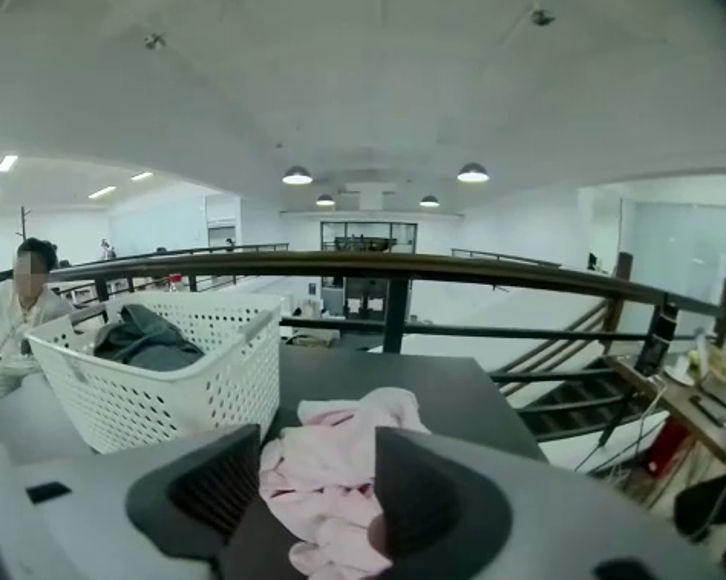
Compute the depth of pixel (227,178) in camera coordinates. I need it in metres. A rough figure will do. That's 3.6 meters.
Tell me how much more distant pixel (236,146) is than pixel (219,109). I need it in metres. A rough figure will do. 0.7 meters, approximately.
Estimate the camera's range to pixel (363,110). I need it in metres. A rough figure will do. 3.5 meters, roughly.
If I drew a straight line from pixel (219,109) to pixel (107,386), how long would it be, in metres? A rough figure will do. Best guess: 4.3 meters.
what is distance between pixel (227,178) and pixel (236,146)
I need it in metres. A rough figure will do. ~0.6 meters
